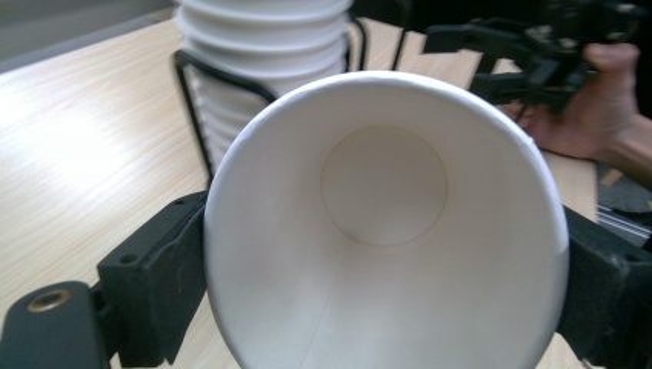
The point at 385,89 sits 2.8 inches from the camera.
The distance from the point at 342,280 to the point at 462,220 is 1.6 inches.
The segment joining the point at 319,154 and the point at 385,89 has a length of 1.4 inches.
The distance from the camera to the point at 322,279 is 4.1 inches.
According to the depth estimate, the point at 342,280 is 4.2 inches from the camera.
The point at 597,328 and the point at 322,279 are 2.7 inches apart.
